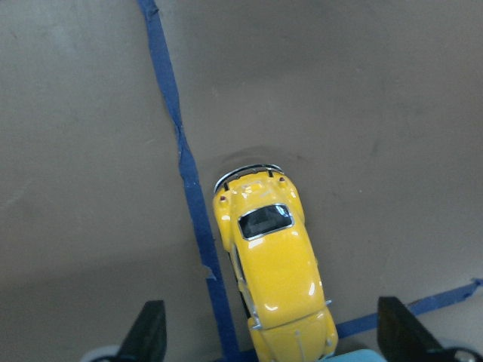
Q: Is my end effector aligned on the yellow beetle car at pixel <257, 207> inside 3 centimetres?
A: No
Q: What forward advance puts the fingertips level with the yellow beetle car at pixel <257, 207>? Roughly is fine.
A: 0.03 metres
